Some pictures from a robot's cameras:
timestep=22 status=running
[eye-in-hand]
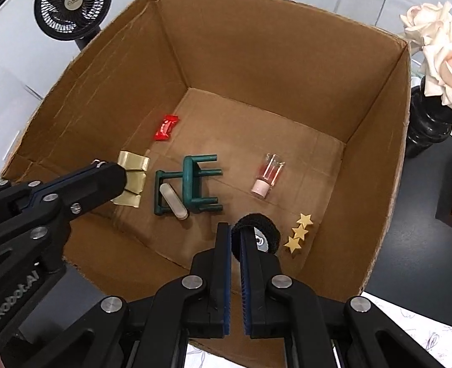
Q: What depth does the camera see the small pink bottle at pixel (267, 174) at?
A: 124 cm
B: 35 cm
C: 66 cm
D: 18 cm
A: B
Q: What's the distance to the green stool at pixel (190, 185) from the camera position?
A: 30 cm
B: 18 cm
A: A
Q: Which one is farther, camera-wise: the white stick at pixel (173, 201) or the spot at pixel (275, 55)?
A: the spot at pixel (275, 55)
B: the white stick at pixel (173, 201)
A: B
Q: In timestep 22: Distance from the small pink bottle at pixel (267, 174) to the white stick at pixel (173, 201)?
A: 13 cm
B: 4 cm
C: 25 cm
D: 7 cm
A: A
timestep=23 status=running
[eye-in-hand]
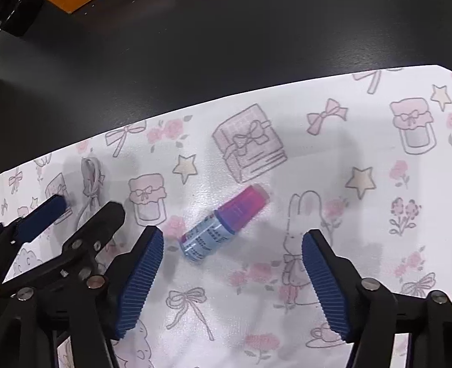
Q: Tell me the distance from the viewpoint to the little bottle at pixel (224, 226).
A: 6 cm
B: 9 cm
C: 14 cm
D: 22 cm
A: C
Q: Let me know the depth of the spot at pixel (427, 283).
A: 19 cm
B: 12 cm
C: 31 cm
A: B
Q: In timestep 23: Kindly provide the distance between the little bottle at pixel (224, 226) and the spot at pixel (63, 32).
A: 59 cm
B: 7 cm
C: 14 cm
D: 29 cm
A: D
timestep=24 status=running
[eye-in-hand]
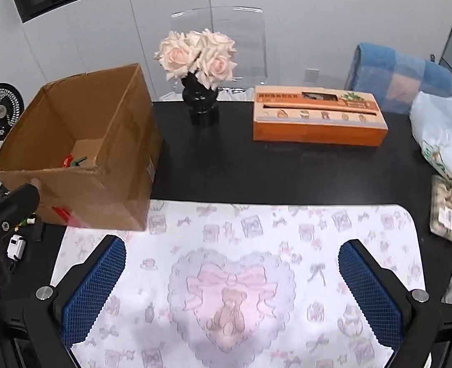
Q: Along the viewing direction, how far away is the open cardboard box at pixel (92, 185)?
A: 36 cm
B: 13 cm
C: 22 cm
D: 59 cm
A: A
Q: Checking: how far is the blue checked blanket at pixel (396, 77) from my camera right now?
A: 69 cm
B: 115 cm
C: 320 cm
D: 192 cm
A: A
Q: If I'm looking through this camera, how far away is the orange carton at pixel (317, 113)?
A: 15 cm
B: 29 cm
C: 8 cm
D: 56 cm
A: D
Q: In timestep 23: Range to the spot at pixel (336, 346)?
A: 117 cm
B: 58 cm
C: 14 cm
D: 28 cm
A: C
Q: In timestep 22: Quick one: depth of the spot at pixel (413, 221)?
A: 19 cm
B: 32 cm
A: B
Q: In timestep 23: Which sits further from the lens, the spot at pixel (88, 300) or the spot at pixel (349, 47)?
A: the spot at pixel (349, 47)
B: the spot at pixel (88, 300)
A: A
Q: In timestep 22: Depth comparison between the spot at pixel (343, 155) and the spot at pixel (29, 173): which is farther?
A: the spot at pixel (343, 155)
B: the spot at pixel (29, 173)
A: A
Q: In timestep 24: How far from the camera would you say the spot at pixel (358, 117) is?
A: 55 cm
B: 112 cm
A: A
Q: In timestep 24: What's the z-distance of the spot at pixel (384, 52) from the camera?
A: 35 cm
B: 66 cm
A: B
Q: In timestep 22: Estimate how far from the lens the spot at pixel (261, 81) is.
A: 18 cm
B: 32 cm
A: B
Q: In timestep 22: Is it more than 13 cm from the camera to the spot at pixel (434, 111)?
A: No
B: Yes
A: B
